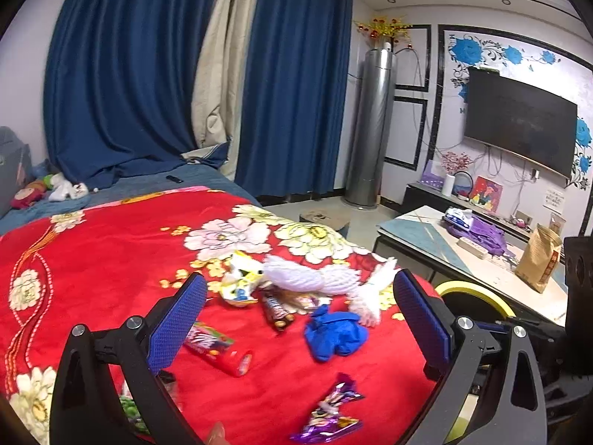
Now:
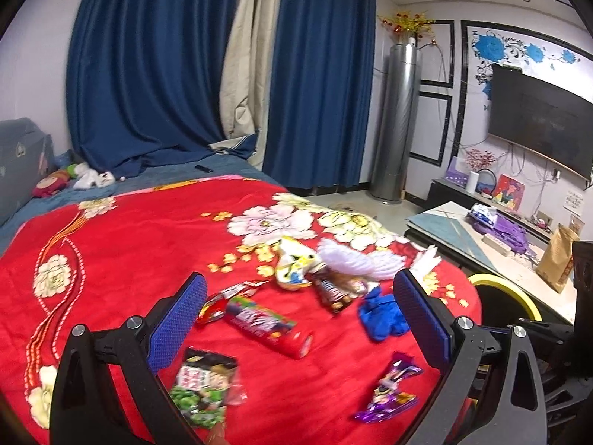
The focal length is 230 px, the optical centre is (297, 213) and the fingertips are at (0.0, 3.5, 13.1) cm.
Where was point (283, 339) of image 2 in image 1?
[220, 356]
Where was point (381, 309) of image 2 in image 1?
[326, 328]
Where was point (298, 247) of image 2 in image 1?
[249, 262]
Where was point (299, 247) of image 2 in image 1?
[250, 262]
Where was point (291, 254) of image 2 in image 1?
[241, 269]
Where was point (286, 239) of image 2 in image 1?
[237, 254]
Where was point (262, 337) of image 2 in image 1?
[202, 353]
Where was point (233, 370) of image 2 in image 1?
[170, 384]
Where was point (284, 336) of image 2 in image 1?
[222, 354]
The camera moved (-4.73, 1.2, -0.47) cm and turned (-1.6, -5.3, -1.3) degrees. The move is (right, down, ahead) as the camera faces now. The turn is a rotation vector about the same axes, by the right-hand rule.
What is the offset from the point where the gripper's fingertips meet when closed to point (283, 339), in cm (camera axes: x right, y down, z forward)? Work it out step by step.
Same point in image 1: (220, 356)
Lens distortion: too large to triangulate
Depth ~ 19.9 cm
Right of the camera ~ -1.4 cm
Down from the camera ~ 12.2 cm
Offset = (right, down, depth) - fingertips = (-1.4, 12.2, 19.9) - (0.0, 3.5, 13.1) = (-1.4, 8.7, 6.8) cm
Between the fingers? no
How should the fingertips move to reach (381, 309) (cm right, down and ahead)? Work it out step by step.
Same point in image 1: (326, 328)
Lens distortion: too large to triangulate
Depth ~ 23.5 cm
Right of the camera ~ 9.7 cm
Down from the camera ~ 11.1 cm
Offset = (right, down, depth) - fingertips = (9.7, 11.1, 23.5) - (0.0, 3.5, 13.1) = (9.7, 7.6, 10.4) cm
Between the fingers? no
